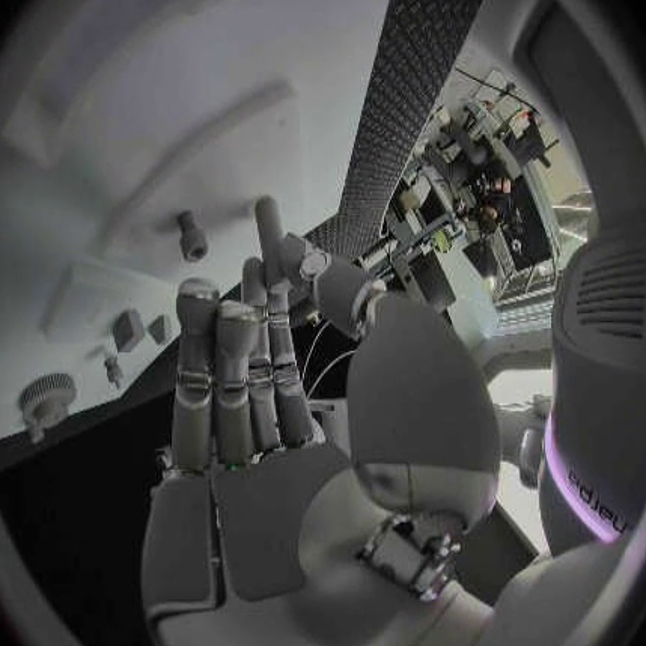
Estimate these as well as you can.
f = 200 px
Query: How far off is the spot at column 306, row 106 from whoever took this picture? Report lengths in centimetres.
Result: 8.2 cm
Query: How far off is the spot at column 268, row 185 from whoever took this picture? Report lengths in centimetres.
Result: 11.6 cm
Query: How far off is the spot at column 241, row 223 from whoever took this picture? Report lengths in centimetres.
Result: 13.1 cm
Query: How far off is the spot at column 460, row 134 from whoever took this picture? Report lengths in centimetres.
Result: 142.2 cm
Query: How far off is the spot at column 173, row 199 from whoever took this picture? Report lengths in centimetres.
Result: 7.3 cm
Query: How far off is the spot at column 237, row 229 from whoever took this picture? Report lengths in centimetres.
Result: 13.3 cm
